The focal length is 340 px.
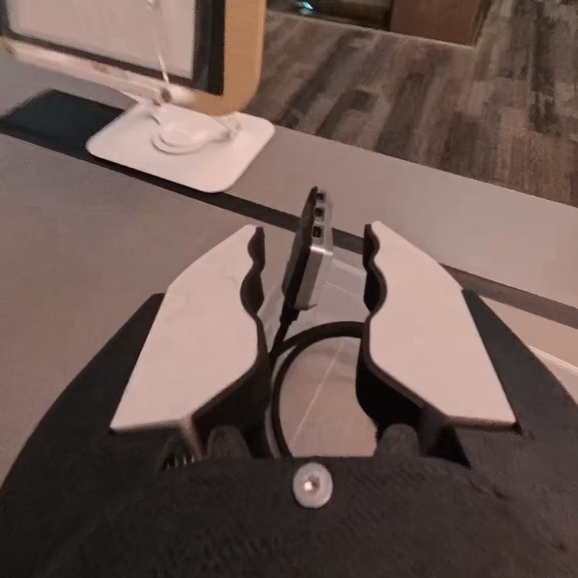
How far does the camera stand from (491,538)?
47 mm

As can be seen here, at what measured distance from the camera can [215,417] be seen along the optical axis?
0.233ft

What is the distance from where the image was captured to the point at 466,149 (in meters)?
1.493

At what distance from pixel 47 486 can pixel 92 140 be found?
54.0 cm

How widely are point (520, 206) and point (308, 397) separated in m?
0.352

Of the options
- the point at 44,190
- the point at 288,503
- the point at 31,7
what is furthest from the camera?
the point at 44,190

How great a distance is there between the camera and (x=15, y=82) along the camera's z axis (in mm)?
572

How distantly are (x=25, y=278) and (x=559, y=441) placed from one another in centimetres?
45.0

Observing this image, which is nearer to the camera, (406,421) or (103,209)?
(406,421)

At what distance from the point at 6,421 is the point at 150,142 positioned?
1.169ft

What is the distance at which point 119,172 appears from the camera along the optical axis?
454 millimetres

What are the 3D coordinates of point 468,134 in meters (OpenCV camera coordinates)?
(0.907, -0.779, 1.546)

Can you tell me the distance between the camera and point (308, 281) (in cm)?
12.3

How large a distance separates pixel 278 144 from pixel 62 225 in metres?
0.286

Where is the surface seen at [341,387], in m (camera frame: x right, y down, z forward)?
(0.048, 0.082, 0.305)

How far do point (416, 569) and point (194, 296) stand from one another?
0.072 meters

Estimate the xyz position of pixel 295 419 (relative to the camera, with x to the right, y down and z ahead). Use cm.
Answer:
(0.8, 10.4, 29.5)

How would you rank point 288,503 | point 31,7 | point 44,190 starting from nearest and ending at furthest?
point 288,503, point 31,7, point 44,190

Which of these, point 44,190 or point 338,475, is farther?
point 44,190

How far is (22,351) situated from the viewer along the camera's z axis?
33.7 cm

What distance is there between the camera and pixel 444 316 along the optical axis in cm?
8.3

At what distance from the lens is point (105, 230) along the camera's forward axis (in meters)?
0.405

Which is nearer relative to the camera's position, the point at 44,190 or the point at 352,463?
the point at 352,463
